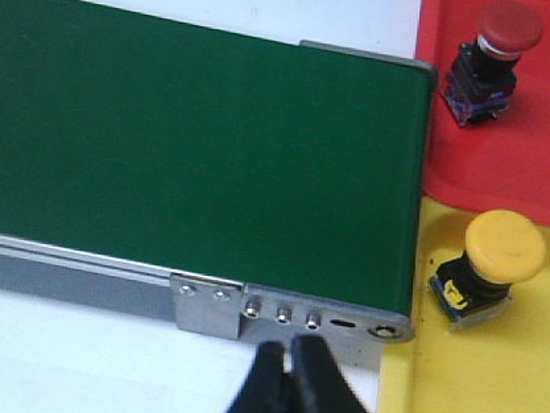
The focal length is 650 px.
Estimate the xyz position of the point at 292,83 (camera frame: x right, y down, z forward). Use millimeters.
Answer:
(9, -66, 351)

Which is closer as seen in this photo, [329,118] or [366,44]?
[329,118]

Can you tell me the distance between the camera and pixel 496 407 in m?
0.337

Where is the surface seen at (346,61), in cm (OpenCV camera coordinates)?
(4.0, -8.1, 36.1)

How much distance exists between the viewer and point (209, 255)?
11.73 inches

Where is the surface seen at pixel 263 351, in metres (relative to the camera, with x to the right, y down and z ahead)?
(-0.002, 0.024, 0.108)

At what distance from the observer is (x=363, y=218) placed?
12.32 inches

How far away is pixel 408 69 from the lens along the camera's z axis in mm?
361

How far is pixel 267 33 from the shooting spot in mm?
462

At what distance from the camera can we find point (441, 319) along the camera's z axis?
1.179ft

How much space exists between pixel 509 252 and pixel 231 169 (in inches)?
5.42

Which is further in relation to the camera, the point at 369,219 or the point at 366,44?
the point at 366,44

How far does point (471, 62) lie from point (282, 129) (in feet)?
0.458

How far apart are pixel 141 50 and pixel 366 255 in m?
0.165

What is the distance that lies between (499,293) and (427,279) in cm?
5.6

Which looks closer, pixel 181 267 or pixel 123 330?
pixel 181 267

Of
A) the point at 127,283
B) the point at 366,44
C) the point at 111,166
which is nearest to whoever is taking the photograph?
the point at 111,166

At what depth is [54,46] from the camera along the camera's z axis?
1.156 feet

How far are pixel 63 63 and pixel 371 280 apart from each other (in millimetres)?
196

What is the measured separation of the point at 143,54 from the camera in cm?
35.4

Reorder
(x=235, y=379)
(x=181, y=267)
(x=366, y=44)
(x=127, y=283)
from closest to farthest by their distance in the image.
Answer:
1. (x=181, y=267)
2. (x=235, y=379)
3. (x=127, y=283)
4. (x=366, y=44)

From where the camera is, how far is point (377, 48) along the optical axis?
1.514 feet

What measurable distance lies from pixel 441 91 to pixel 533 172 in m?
0.080
